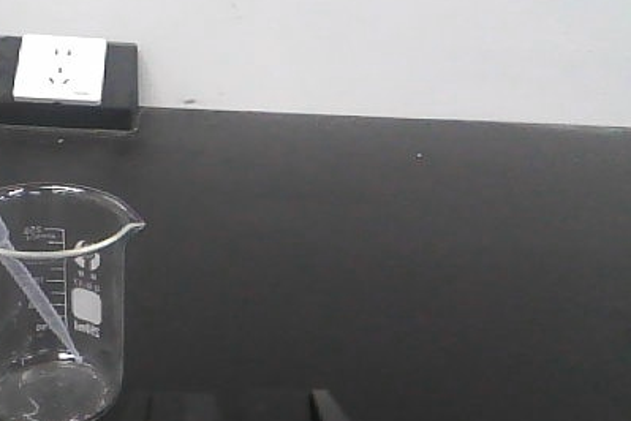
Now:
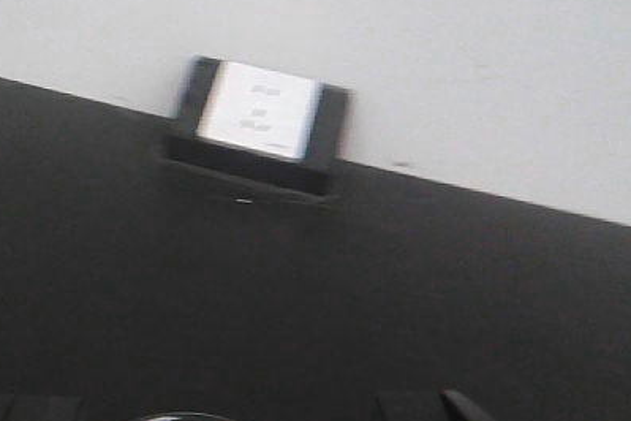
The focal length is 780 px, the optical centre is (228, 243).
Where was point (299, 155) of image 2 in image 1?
[102, 98]
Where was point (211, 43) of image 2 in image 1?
[10, 23]
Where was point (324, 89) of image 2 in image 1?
[115, 45]
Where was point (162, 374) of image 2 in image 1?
hidden
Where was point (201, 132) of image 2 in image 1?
[13, 93]
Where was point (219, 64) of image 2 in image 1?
[20, 38]
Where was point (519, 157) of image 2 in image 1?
[278, 77]
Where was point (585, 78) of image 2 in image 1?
[311, 3]
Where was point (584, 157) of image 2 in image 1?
[325, 68]
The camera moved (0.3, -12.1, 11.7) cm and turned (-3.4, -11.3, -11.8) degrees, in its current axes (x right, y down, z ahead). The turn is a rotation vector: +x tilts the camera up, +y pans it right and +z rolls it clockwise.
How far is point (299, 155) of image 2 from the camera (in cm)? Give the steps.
Same point in image 1: (102, 98)
Lens distortion: small
With the camera's turn undone = (102, 98) rotated by (3.4, 11.3, 11.8) degrees = (292, 44)
Disparity in y = 44 − 155 = -111 px
Pixels from centre = 44 − 243 = -199 px
Depth = (focal length × move down − pixels from centre × move ahead) / disparity = (780 × (-12.1) − (-199) × 11.7) / (-111) = (-9438 − (-2328.3)) / (-111) = -7109.7 / (-111) = 64.1 cm
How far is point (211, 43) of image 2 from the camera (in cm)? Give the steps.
Same point in image 1: (10, 23)
Lens distortion: small
With the camera's turn undone = (10, 23) rotated by (3.4, 11.3, 11.8) degrees = (219, -45)
Disparity in y = -45 − 43 = -88 px
Pixels from centre = -45 − 243 = -288 px
Depth = (focal length × move down − pixels from centre × move ahead) / disparity = (780 × (-12.1) − (-288) × 11.7) / (-88) = (-9438 − (-3369.6)) / (-88) = -6068.4 / (-88) = 69.0 cm
